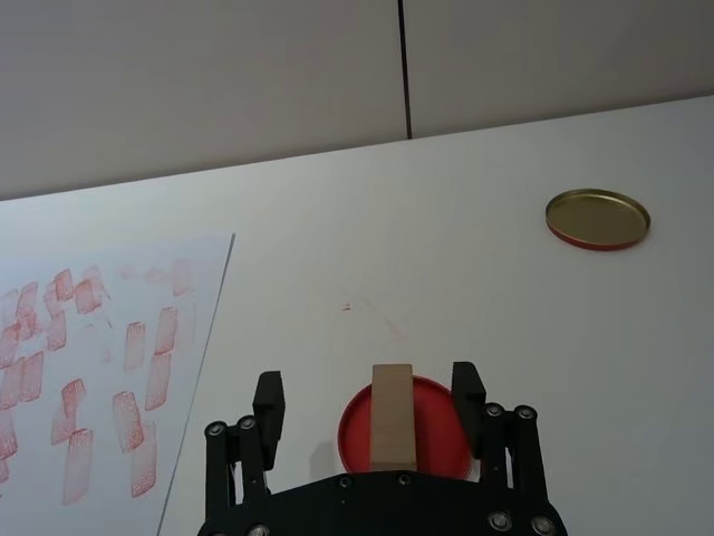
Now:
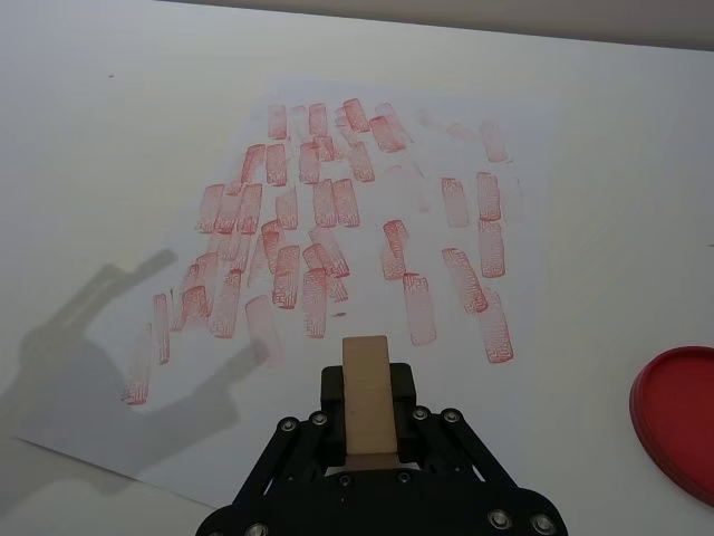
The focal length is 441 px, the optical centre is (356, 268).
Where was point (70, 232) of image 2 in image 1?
out of view
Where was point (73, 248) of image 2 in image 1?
out of view
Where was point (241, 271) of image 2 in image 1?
out of view
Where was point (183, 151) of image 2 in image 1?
out of view
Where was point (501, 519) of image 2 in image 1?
on the gripper
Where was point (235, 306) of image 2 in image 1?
out of view
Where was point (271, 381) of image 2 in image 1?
out of view
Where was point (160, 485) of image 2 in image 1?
out of view
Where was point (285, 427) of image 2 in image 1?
on the gripper
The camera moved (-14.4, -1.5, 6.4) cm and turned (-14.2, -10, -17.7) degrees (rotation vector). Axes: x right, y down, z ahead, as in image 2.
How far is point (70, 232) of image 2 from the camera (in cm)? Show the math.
In image 1: out of view, so can't triangulate
Estimated depth ≈ 27.1 cm
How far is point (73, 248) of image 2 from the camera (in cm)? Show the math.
In image 1: out of view, so can't triangulate
Estimated depth ≈ 26.6 cm
